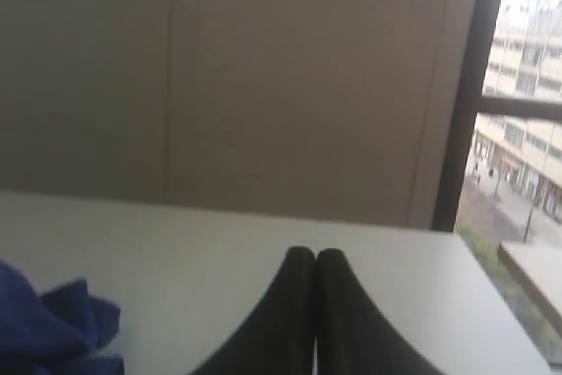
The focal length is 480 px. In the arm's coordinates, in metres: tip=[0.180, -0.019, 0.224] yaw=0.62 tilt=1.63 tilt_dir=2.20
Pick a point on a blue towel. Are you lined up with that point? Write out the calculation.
Blue towel: at (54, 348)
Going straight down, the gripper lands: below the picture
Offset right in the picture ≈ -0.173 m
Offset up in the picture ≈ 0.200 m
Picture right, in the arm's axes = (cos(yaw), sin(yaw)) = (cos(0.62), sin(0.62)) = (0.814, 0.581)
Picture up, in the arm's axes = (-sin(yaw), cos(yaw)) = (-0.581, 0.814)
Move = offset right × picture right + offset up × picture up = -0.173 × (0.814, 0.581) + 0.200 × (-0.581, 0.814) = (-0.257, 0.062) m
Target = tip + move = (0.180, -0.019) + (-0.257, 0.062) = (-0.077, 0.043) m
Length of the move = √((-0.257)² + 0.062²) = 0.264 m
Lined up (within 0.02 m)? 0.264 ≥ 0.02, so no
